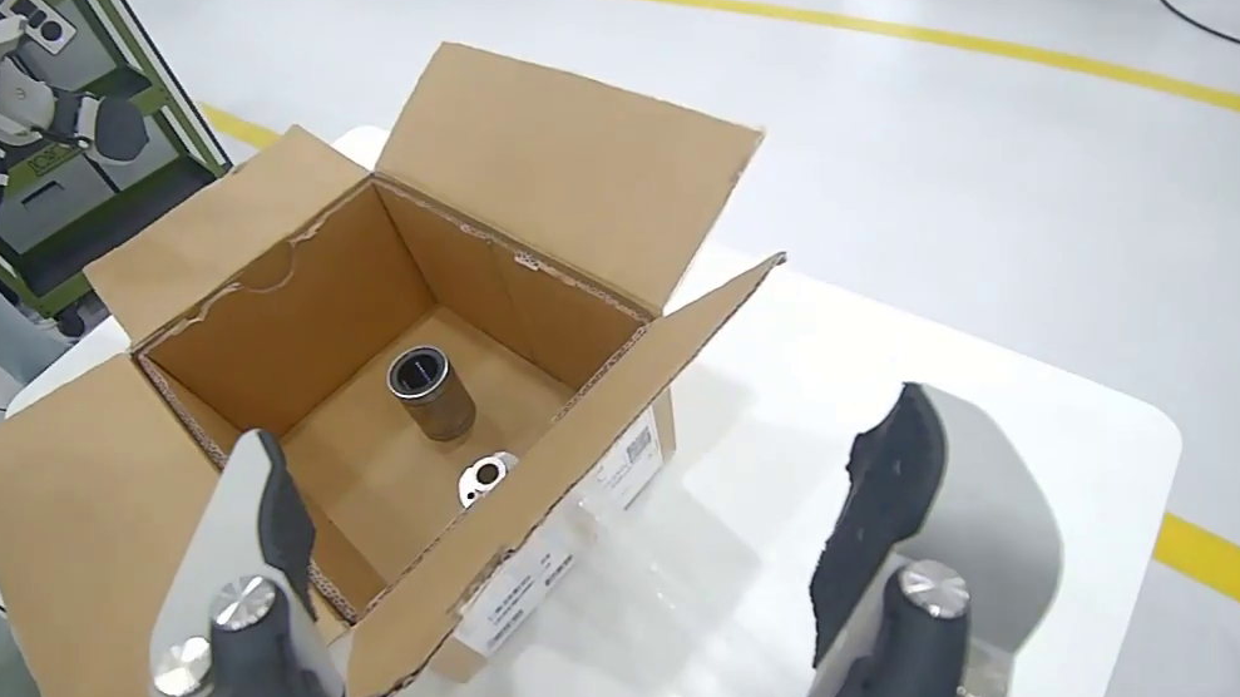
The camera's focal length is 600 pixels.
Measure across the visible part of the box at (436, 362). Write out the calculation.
True size ≈ 46.0 cm
Endpoints: (20, 642), (754, 149)
Size in pixels = √((754 - 20)² + (642 - 149)²) = 884 px
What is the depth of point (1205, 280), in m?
1.204
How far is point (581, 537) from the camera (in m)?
0.426
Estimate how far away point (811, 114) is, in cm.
179.1
